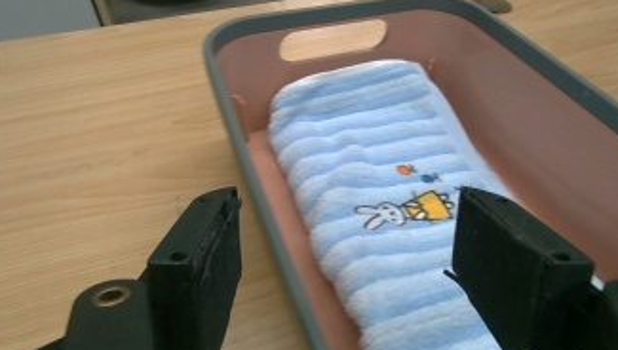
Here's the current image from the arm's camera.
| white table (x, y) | Not visible. |
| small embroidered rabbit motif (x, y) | (402, 210) |
